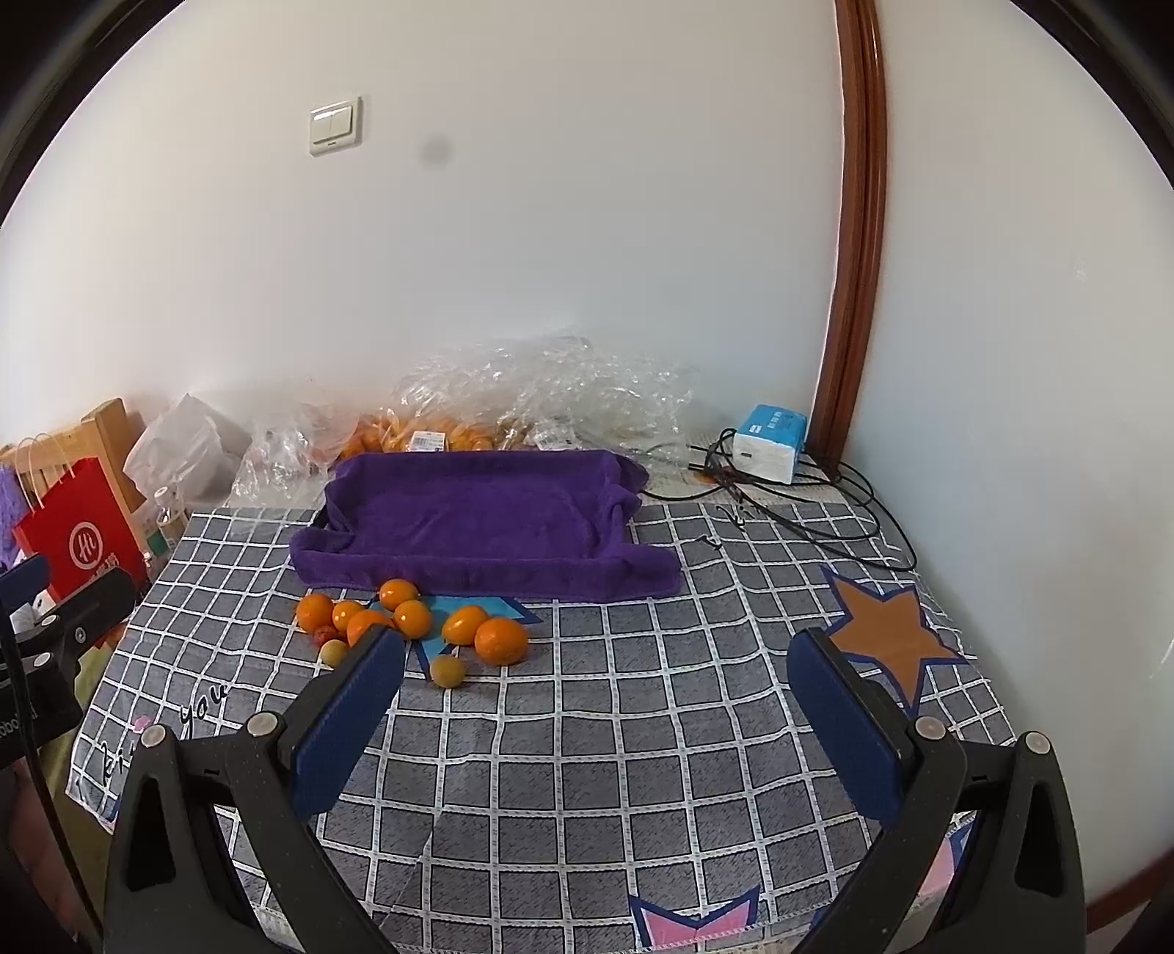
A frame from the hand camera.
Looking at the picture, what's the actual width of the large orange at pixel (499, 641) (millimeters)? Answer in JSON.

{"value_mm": 41}

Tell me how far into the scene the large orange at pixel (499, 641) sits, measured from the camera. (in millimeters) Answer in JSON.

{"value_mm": 326}

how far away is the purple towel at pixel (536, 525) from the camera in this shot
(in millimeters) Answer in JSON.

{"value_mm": 483}

